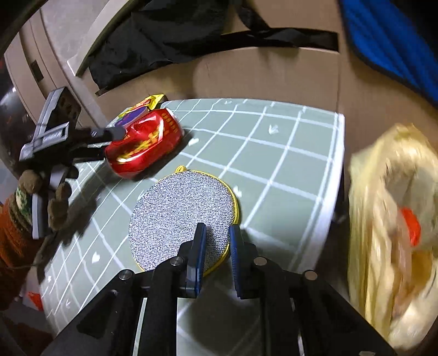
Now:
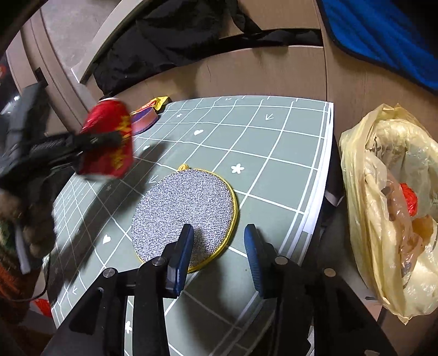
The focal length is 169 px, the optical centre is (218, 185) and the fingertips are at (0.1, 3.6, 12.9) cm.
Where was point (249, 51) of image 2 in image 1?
[254, 50]
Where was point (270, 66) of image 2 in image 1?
[276, 68]
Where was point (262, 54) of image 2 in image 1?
[269, 54]
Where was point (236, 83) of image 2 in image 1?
[237, 86]
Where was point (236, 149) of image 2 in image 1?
[234, 168]
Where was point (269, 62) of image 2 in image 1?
[276, 64]
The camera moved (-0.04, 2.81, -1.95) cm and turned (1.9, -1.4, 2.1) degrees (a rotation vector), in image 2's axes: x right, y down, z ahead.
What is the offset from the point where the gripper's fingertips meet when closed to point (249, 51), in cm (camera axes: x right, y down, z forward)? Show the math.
Same point in image 1: (254, 50)
Lens distortion: too large to triangulate
Estimated depth ≈ 20.5 cm
Right of the camera ≈ 5.1 cm
Down from the camera ≈ -21.6 cm
Offset = (right, down, depth) - fingertips = (5.1, -21.6, 20.5) - (0.1, 3.6, 12.9) = (5.0, -25.2, 7.6) cm
Would closing now pinch that exact spot? no
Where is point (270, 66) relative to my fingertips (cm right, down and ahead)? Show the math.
Same point in image 1: (276, 68)
Lens distortion: too large to triangulate
Estimated depth ≈ 21.0 cm
Right of the camera ≈ 8.3 cm
Down from the camera ≈ -19.0 cm
Offset = (right, down, depth) - fingertips = (8.3, -19.0, 21.0) - (0.1, 3.6, 12.9) = (8.2, -22.6, 8.1) cm
Would closing now pinch that exact spot? no
